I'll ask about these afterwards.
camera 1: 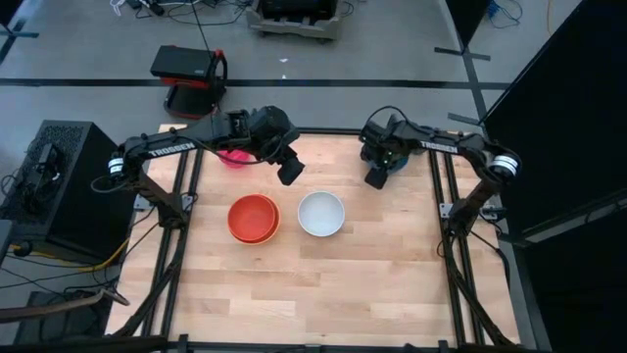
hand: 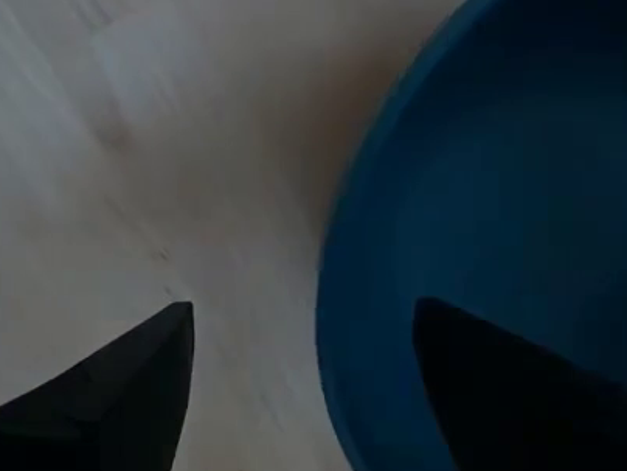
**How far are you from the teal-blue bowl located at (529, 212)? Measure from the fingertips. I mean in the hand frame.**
10.6cm

